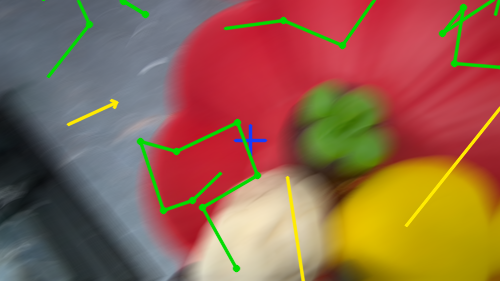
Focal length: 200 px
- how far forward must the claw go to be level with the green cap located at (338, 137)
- 3.5 centimetres.
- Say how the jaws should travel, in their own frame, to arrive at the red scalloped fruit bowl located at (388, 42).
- Right 9.5 centimetres; up 9.2 centimetres; forward 10.8 centimetres.
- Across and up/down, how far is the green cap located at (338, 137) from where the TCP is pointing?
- Right 3.9 centimetres; up 5.0 centimetres.
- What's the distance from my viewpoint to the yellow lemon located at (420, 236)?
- 9.1 centimetres.
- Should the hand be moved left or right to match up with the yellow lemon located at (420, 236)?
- Right.
